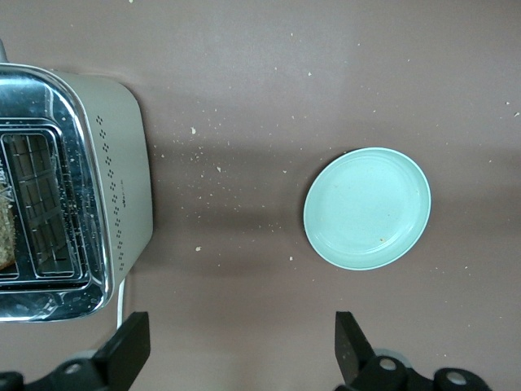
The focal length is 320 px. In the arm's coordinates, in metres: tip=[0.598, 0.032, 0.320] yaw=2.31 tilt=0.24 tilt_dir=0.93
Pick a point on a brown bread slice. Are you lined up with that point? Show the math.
Brown bread slice: pixel (6, 231)
Where the gripper would land: (245, 170)
Offset right in the image: about -0.221 m
Offset up in the image: about -0.005 m
Image right, in the arm's axes = (cos(yaw), sin(yaw)) = (cos(2.31), sin(2.31)) = (-0.674, 0.739)
Image up, in the arm's axes = (-sin(yaw), cos(yaw)) = (-0.739, -0.674)
Move = offset right * image right + offset up * image up = -0.221 * (-0.674, 0.739) + (-0.005) * (-0.739, -0.674) = (0.153, -0.160) m
New position = tip + move = (0.598, 0.032) + (0.153, -0.160) = (0.751, -0.128) m
Distance to move = sqrt(0.153^2 + (-0.160)^2) = 0.221 m
Lined up (within 0.02 m)? 0.221 >= 0.02, so no
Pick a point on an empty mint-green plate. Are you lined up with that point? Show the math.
Empty mint-green plate: pixel (369, 208)
Where the gripper would land: (245, 170)
Offset right in the image: about 0.193 m
Offset up in the image: about -0.066 m
Image right, in the arm's axes = (cos(yaw), sin(yaw)) = (cos(2.31), sin(2.31)) = (-0.674, 0.739)
Image up, in the arm's axes = (-sin(yaw), cos(yaw)) = (-0.739, -0.674)
Move = offset right * image right + offset up * image up = 0.193 * (-0.674, 0.739) + (-0.066) * (-0.739, -0.674) = (-0.081, 0.187) m
New position = tip + move = (0.598, 0.032) + (-0.081, 0.187) = (0.517, 0.219) m
Distance to move = sqrt((-0.081)^2 + 0.187^2) = 0.204 m
Lined up (within 0.02 m)? 0.204 >= 0.02, so no
